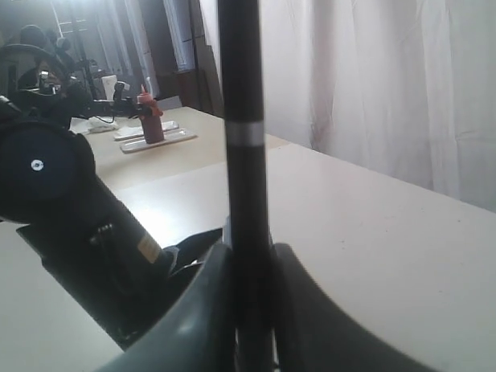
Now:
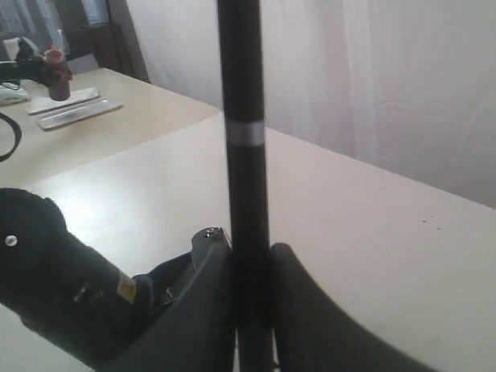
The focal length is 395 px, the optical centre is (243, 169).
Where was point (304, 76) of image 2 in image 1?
[379, 107]
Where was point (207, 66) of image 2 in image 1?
[281, 102]
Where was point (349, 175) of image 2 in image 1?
[423, 204]
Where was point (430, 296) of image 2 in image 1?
out of view
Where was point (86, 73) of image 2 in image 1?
[170, 110]
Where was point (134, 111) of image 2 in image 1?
[207, 140]
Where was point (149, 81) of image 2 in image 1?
hidden
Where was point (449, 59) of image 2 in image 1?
out of view
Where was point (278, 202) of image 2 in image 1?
[340, 223]
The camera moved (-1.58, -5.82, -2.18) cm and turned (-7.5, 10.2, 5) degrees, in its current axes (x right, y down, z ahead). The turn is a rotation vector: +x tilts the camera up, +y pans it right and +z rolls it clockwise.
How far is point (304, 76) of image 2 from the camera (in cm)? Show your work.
In image 1: (379, 107)
Lens distortion: small
Corrected for the turn = (379, 107) rotated by (7.5, -10.2, -5) degrees = (299, 48)
Parallax in y = 48 − 76 = -28 px
Pixels from centre = 48 − 169 = -121 px
Depth = (focal length × move down − pixels from centre × move ahead) ÷ parallax = (395 × (-5.82) − (-121) × (-2.18)) ÷ (-28) = (-2298.9 − 263.78) ÷ (-28) = -2562.68 ÷ (-28) = 91.5 cm
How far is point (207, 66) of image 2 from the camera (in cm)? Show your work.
In image 1: (281, 102)
Lens distortion: small
Corrected for the turn = (281, 102) rotated by (7.5, -10.2, -5) degrees = (202, 47)
Parallax in y = 47 − 66 = -19 px
Pixels from centre = 47 − 169 = -122 px
Depth = (focal length × move down − pixels from centre × move ahead) ÷ parallax = (395 × (-5.82) − (-122) × (-2.18)) ÷ (-19) = (-2298.9 − 265.96) ÷ (-19) = -2564.86 ÷ (-19) = 135.0 cm
